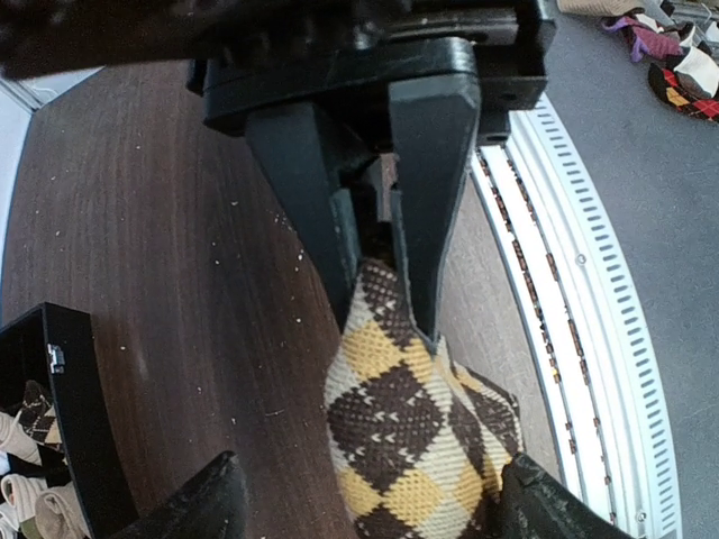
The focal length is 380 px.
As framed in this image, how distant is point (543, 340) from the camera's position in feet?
1.055

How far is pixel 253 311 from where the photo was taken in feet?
1.162

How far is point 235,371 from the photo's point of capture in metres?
0.341

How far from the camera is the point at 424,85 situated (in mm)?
74

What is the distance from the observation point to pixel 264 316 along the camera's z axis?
0.352m

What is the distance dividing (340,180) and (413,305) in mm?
38

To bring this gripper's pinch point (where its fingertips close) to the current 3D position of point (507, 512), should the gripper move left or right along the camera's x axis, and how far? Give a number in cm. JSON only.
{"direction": "right", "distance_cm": 3.5}

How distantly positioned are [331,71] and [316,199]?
0.102 feet

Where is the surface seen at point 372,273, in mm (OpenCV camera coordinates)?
(1, -2, 93)

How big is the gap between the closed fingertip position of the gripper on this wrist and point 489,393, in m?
0.062

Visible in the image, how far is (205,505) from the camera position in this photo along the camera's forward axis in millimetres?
66

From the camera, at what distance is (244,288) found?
0.361 metres

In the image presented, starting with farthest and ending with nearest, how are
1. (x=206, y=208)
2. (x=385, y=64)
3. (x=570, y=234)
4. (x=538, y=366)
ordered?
(x=206, y=208), (x=570, y=234), (x=538, y=366), (x=385, y=64)

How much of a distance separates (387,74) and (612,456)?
37.6 cm

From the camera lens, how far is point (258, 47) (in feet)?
0.263

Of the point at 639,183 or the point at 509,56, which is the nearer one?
the point at 509,56

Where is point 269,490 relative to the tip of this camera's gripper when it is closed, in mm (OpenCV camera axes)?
(-95, 143, 218)

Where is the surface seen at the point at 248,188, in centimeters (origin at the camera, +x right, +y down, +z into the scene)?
(-13.1, -10.1, 38.8)

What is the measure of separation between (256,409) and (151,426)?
0.129m

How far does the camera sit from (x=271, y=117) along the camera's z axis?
0.275ft

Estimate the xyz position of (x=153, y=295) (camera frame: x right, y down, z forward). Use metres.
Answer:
(-0.237, 0.016, 0.369)

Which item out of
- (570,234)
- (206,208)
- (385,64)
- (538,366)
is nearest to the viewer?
(385,64)

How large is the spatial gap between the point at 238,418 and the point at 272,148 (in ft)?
1.017

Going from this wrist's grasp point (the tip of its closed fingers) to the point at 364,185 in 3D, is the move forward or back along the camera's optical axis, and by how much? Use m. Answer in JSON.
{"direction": "forward", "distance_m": 0.021}

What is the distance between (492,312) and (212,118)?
11.75 inches
